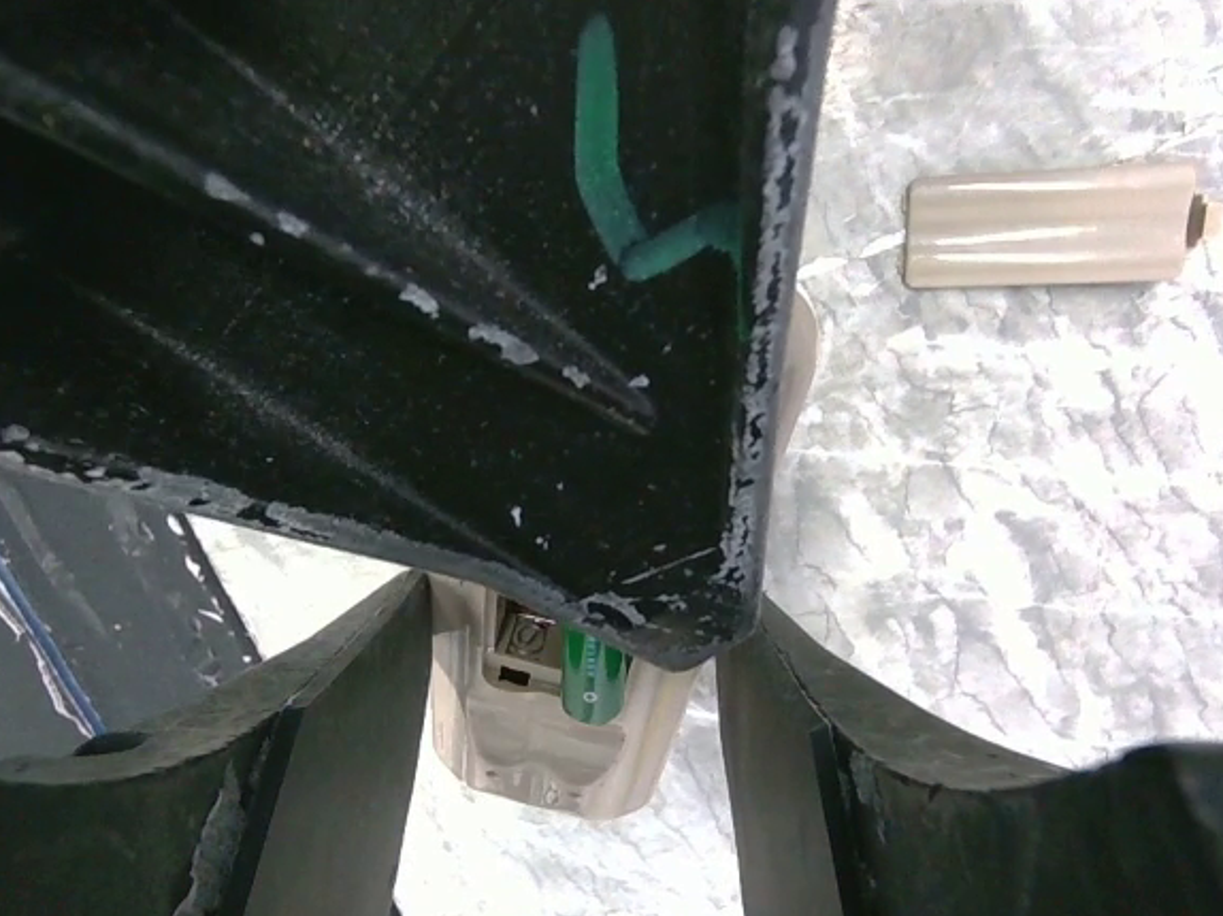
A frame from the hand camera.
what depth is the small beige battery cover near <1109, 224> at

about 6.9 inches

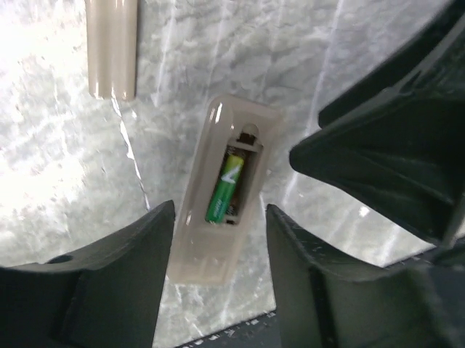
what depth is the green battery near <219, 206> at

about 6.8 inches

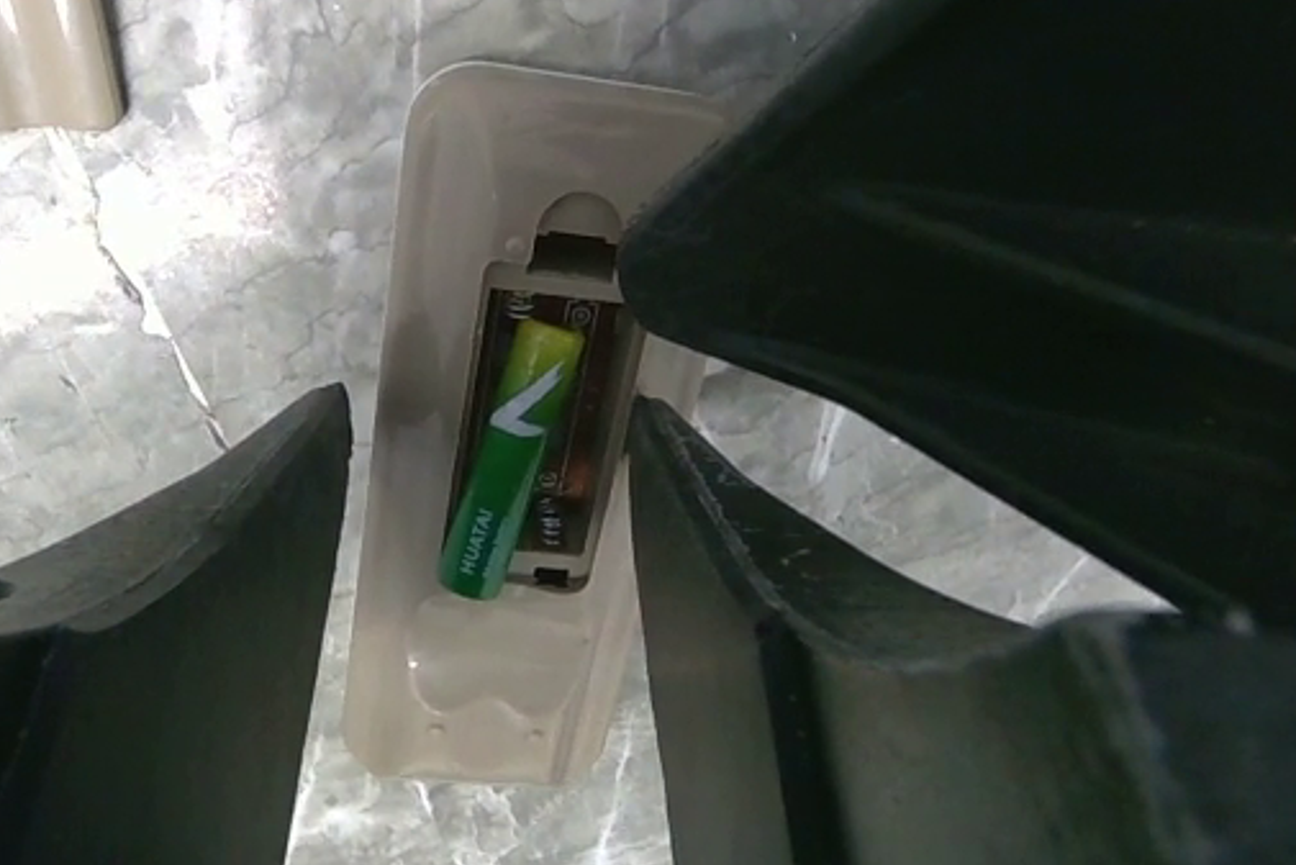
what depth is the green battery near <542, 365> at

about 5.7 inches

